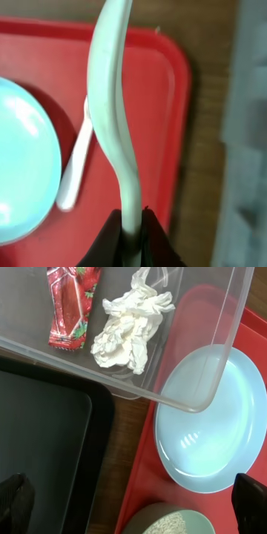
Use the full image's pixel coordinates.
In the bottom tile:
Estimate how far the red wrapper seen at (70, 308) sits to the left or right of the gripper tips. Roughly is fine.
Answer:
5 cm left.
